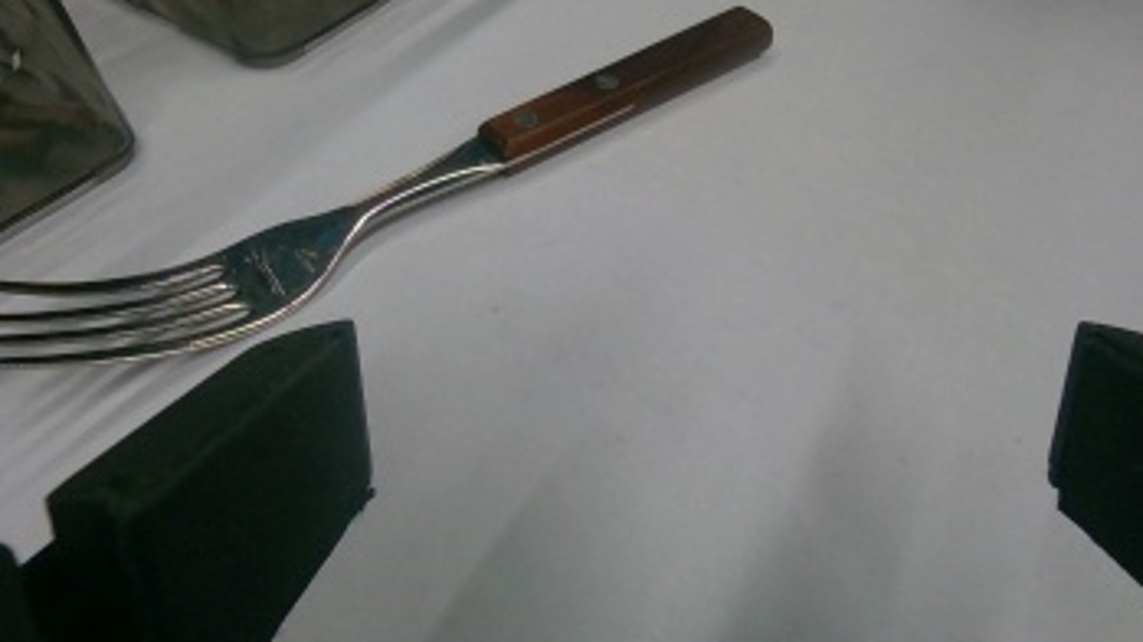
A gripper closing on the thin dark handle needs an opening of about 0.015 m.
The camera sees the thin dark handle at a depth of 0.197 m.
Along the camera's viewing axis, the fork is 0.144 m out.
